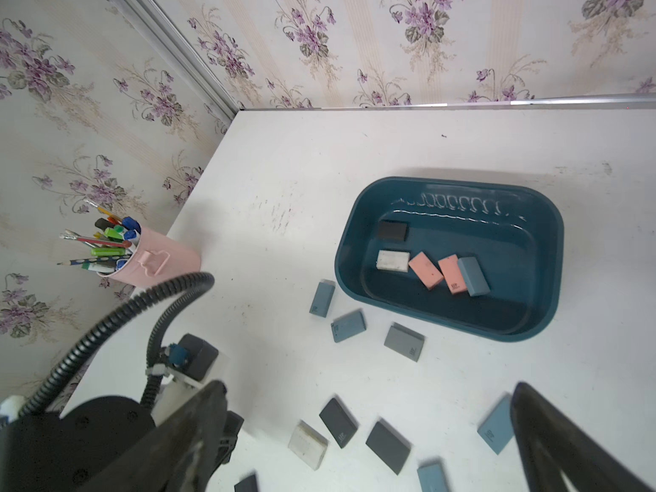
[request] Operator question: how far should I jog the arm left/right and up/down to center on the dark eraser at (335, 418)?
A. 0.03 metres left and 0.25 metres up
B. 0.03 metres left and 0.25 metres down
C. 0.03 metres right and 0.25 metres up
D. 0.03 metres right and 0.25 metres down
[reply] B
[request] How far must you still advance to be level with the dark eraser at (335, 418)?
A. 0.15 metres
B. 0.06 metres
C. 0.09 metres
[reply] A
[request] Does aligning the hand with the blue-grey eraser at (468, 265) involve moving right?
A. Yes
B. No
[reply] A
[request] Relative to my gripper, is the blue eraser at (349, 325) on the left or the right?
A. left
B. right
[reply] A
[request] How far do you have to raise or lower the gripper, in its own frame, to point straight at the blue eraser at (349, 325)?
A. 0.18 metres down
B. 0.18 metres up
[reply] A
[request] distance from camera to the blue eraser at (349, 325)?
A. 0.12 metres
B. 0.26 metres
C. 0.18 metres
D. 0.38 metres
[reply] D
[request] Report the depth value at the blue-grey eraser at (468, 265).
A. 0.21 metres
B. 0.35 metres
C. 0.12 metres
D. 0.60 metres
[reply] B
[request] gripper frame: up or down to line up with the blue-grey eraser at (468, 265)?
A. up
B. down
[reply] B
